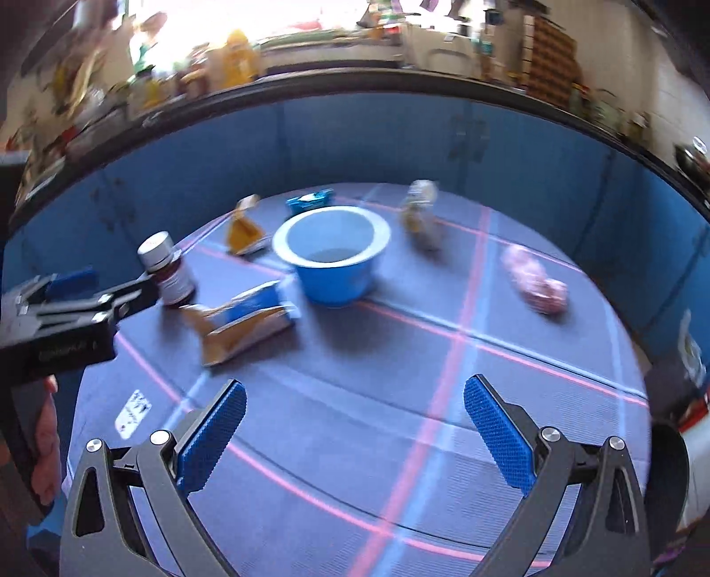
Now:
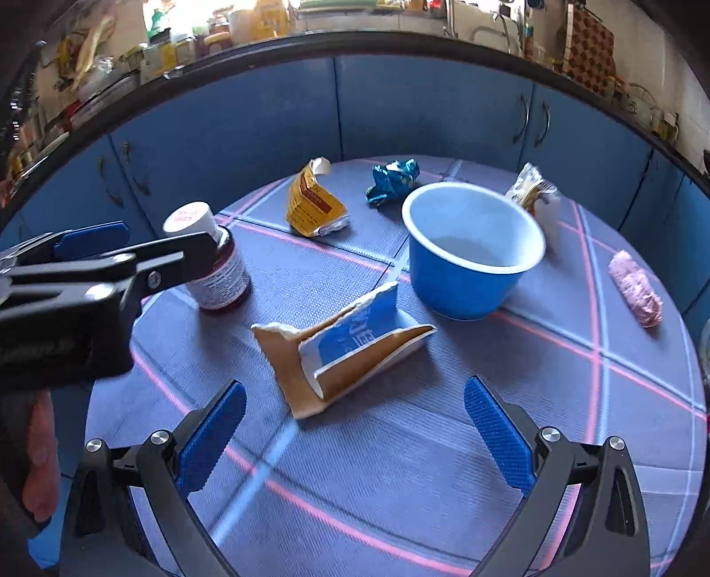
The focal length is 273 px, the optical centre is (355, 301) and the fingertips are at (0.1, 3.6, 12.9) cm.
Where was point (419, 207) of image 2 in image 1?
[296, 229]
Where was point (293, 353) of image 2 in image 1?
[205, 323]
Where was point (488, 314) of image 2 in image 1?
[350, 302]
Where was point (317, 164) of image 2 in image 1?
[248, 200]
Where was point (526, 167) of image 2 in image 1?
[416, 183]
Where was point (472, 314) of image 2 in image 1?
[337, 302]
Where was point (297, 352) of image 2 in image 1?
[206, 323]
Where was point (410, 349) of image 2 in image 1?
[281, 324]
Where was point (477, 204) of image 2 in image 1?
[348, 220]
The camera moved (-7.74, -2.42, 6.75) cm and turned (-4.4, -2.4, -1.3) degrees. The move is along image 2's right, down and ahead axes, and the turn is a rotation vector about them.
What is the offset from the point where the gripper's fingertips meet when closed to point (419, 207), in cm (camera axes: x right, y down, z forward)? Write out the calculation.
Same point in image 1: (296, 229)
Lens distortion: small
With the camera's turn undone = (296, 229) rotated by (4.4, 2.4, 1.3) degrees = (309, 206)
Parallax in x = 309 − 419 = -110 px
Pixels from centre = 309 − 355 = -46 px
Depth = (focal length × move right − pixels from centre × move ahead) ÷ parallax = (273 × (-7.74) − (-46) × 6.75) ÷ (-110) = (-2113.02 − (-310.5)) ÷ (-110) = -1802.52 ÷ (-110) = 16.4 cm
Right of the camera ≈ 4.1 cm
Down from the camera ≈ -6.0 cm
From the fingertips = (right, down, depth) − fingertips = (4.1, -6.0, 16.4) − (0.1, 3.6, 12.9) = (4.0, -9.6, 3.5) cm
Is that point where the fingertips would close? no
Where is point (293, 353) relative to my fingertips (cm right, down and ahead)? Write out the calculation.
Same point in image 1: (205, 323)
Lens distortion: too large to triangulate
Depth ≈ 12.8 cm
Right of the camera = (x − centre x) × depth ÷ focal length = (293 − 355) × 12.8 ÷ 273 = -2.9 cm
Down from the camera = (y − centre y) × depth ÷ focal length = (353 − 301) × 12.8 ÷ 273 = 2.4 cm
From the fingertips = (right, down, depth) − fingertips = (-2.9, 2.4, 12.8) − (0.1, 3.6, 12.9) = (-3.0, -1.2, -0.1) cm
Is that point where the fingertips would close? maybe
